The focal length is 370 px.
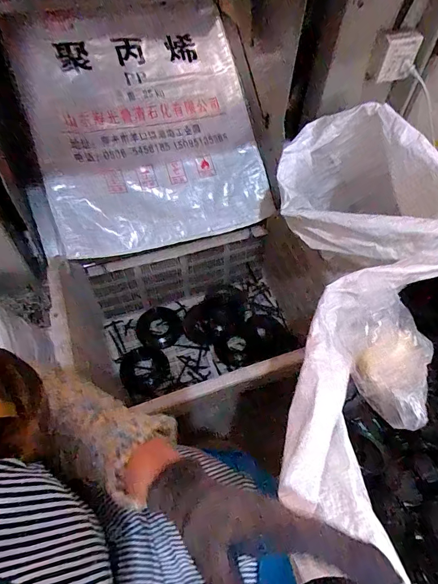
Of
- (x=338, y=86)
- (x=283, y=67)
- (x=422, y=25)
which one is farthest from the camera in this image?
(x=283, y=67)

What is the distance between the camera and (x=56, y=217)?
869 mm

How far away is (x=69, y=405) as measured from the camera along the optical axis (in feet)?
1.216

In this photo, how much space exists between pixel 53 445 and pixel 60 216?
0.646 m

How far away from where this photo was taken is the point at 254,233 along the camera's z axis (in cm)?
100.6

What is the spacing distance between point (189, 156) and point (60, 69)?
34.8cm

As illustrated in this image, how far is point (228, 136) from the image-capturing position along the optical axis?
972 mm

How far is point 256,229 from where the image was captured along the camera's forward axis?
0.997 metres

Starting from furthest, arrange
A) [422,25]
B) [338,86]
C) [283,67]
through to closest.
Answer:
[283,67] → [338,86] → [422,25]

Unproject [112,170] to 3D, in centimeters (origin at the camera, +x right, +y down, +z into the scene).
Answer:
(-25.8, -29.7, 92.1)

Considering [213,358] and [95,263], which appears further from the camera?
[213,358]

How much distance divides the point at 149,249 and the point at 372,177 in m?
0.604

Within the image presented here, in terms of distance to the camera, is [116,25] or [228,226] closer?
[116,25]

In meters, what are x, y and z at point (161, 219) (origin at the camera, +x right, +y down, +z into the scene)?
(-0.143, -0.182, 0.943)

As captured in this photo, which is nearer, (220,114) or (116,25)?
(116,25)

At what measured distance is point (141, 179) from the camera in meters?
0.935

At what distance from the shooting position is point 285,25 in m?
0.845

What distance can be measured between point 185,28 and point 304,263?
0.643m

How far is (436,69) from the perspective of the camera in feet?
2.598

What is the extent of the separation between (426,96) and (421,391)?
2.470 feet

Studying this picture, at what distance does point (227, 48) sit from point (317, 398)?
875mm

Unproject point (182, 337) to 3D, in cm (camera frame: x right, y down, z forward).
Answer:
(-10.4, 13.2, 105.8)

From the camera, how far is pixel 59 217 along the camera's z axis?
872 millimetres
